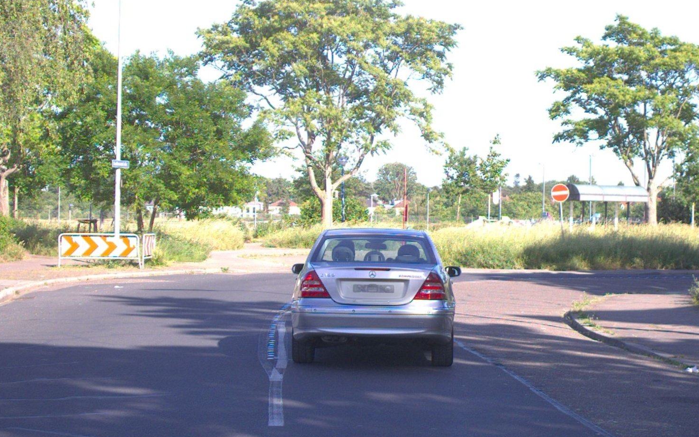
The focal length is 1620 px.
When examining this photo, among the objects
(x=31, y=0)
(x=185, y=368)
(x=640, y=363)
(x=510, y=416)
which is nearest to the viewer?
(x=510, y=416)

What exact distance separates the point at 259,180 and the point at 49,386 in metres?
36.0

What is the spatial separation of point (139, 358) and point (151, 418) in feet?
17.8

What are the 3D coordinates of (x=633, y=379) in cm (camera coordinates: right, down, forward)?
(283, 159, 1608)

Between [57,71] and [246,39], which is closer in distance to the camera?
[57,71]

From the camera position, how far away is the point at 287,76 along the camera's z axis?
7969 cm

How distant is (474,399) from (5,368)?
5.21m

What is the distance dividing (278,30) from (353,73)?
3.86 m

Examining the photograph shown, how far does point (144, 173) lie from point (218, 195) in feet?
9.13

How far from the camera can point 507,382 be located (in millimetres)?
15684

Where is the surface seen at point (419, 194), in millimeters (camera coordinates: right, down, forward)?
(3163, -1065, 72951)

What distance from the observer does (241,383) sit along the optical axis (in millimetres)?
14915

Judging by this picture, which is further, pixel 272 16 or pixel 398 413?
pixel 272 16

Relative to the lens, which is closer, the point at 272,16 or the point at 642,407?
the point at 642,407

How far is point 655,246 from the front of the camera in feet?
176

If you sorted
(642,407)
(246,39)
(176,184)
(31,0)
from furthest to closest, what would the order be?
(246,39), (176,184), (31,0), (642,407)

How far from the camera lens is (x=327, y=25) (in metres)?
70.4

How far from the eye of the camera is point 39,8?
45.8 metres

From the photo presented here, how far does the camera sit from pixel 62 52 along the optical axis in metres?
50.4

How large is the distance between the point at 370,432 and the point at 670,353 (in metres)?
8.47

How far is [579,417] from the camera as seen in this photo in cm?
1271

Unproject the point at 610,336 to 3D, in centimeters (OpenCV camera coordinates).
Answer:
(363, 163, 2248)

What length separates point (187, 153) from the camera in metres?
51.3
